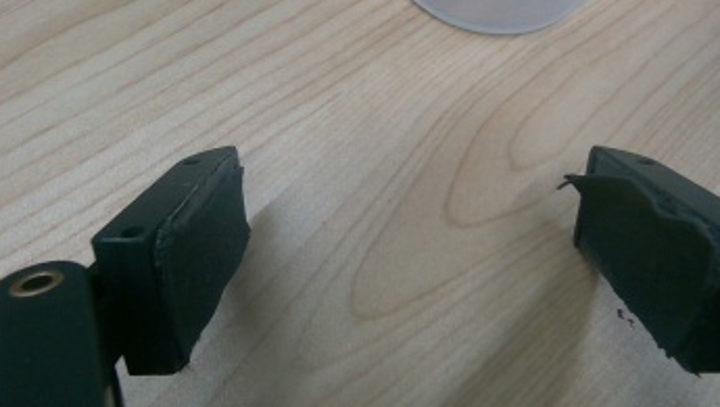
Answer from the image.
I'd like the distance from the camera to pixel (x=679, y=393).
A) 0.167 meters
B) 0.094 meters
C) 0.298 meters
B)
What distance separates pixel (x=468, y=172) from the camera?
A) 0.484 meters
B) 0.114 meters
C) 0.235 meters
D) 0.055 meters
B)
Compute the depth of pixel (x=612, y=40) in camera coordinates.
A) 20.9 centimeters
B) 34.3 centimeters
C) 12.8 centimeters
C)
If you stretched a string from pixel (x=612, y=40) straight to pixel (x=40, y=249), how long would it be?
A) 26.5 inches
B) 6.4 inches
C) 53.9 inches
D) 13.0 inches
B)
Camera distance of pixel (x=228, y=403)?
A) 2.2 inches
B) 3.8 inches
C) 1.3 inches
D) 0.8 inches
B)
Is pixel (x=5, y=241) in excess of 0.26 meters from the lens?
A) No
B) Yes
A)
